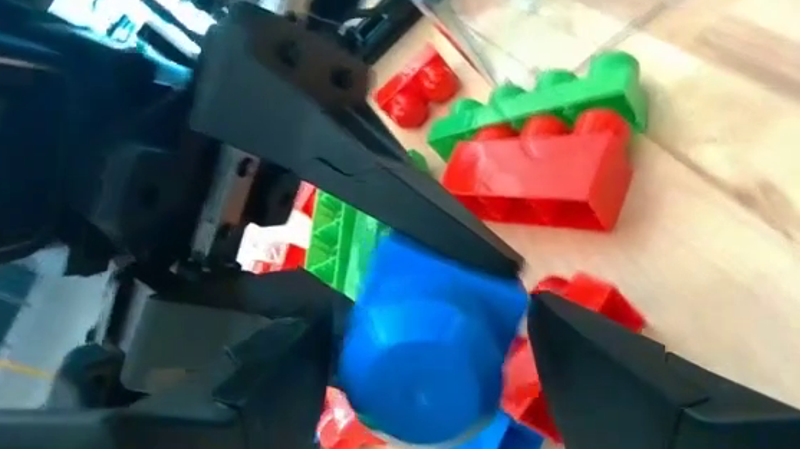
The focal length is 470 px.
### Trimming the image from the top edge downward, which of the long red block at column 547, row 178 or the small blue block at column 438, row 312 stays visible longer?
the small blue block

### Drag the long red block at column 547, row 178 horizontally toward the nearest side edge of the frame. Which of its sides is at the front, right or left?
right

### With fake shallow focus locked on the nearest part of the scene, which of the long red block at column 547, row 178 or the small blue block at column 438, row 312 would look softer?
the long red block

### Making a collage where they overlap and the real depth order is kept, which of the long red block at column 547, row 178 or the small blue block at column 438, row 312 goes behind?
the long red block

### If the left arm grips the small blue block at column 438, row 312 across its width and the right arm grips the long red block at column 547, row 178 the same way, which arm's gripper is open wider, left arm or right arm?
right arm

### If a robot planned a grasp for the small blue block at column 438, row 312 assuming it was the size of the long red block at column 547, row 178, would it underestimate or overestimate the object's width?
overestimate

